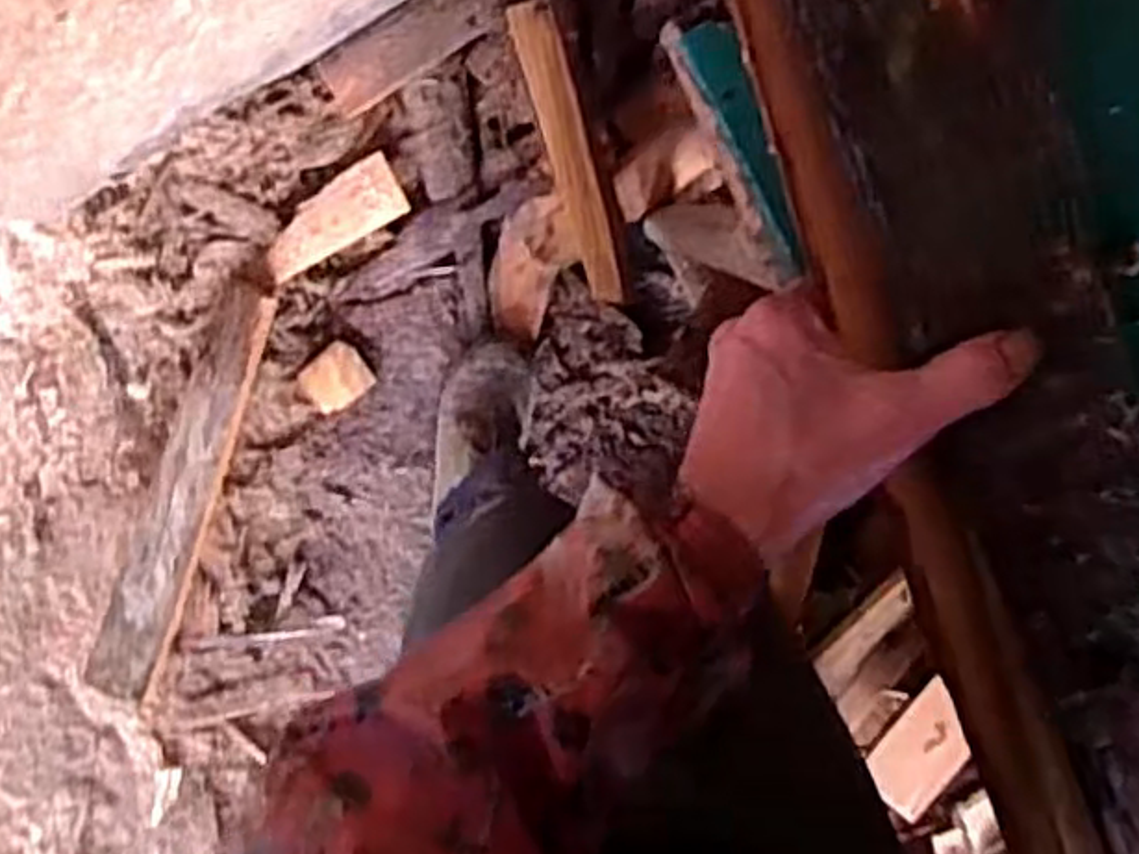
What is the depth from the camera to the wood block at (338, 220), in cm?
127.3
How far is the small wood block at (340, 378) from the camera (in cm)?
131.5
